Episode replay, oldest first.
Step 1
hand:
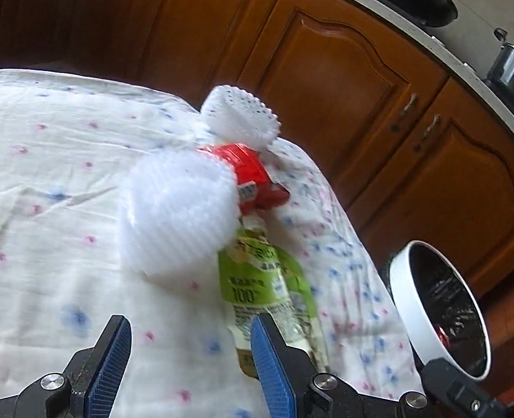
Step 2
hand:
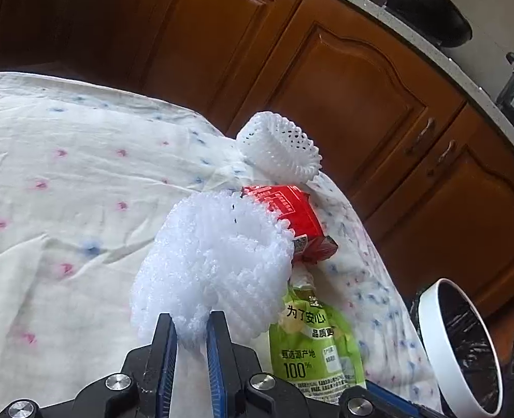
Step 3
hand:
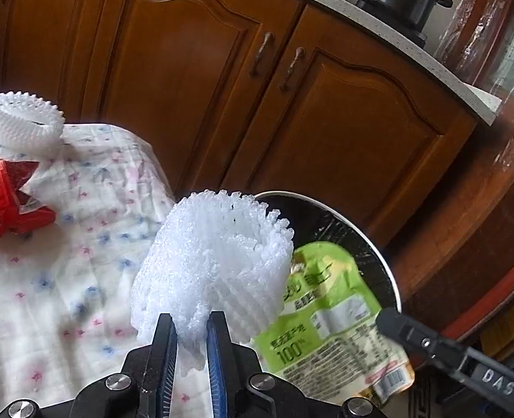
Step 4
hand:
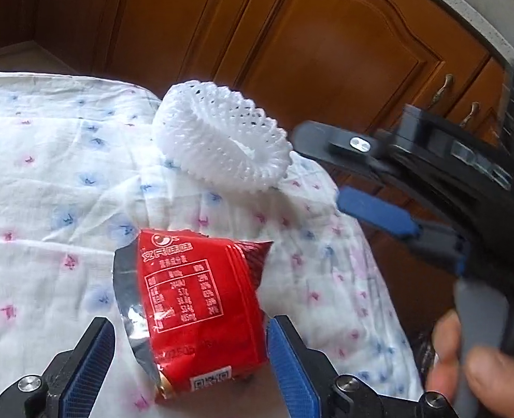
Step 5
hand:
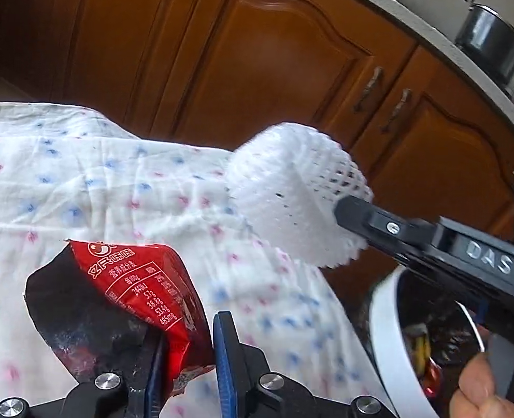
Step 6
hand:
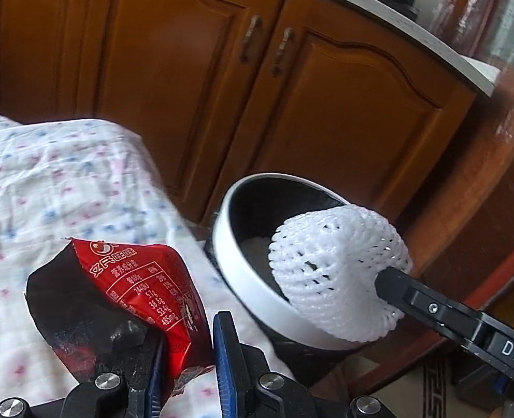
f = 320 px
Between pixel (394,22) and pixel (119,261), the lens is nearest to pixel (119,261).
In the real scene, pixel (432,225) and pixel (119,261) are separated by 75.7 cm, point to point.
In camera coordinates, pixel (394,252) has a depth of 18.5 cm.
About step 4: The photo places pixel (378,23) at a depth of 49.0 cm.
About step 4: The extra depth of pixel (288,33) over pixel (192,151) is 40.7 cm.
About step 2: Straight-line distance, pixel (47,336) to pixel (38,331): 0.5 cm.
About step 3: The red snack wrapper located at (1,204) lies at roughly 16.8 cm from the camera.
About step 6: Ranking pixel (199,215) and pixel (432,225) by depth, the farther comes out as pixel (199,215).
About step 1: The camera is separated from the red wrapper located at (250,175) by 25.1 cm.
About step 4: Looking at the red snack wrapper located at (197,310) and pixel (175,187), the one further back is pixel (175,187).
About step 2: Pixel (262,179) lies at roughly 31.3 cm from the camera.
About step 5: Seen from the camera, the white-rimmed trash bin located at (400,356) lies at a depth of 21.1 cm.
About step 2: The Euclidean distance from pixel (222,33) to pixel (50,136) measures 73.6 cm.
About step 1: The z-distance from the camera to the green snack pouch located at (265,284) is 21.1 cm.
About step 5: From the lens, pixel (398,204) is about 66.1 cm away.
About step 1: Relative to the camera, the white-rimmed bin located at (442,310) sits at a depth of 40.7 cm.
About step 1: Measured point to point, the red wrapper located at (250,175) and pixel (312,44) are 61.7 cm apart.
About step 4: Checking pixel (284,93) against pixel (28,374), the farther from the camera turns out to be pixel (284,93).
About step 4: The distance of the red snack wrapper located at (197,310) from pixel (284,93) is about 62.0 cm.
